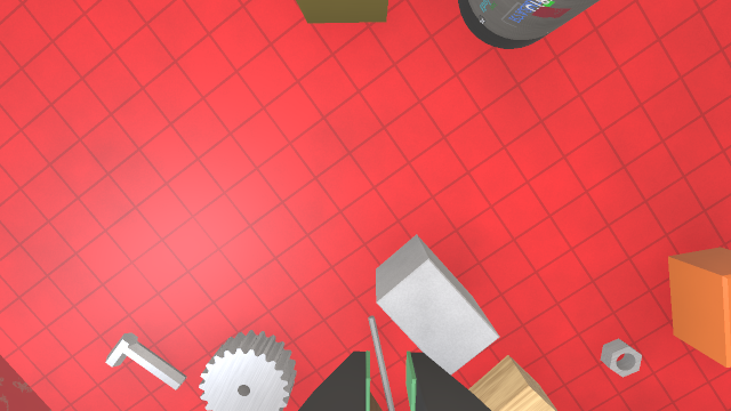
Need depth of the block at (703,301) from the camera.
7.0 inches
How far from the tips of my gripper is the driver bit?
1.9 inches
What vertical offset, in the gripper frame, lies between the block at (703,301) and the gripper's approach axis?
up 0.9 inches
Forward distance along the tool axis, fingertips to the hex key?
1.5 inches
Please say if the hex key is on the left or right of the tool.
left
how far r the fingers from the block at (432,306)
1.4 inches
how far in front of the tool tip is the nut, along the approach
1.6 inches
Which way should you move, and how far in each direction, so you point directly at the gear?
left 2.8 inches / down 0.7 inches
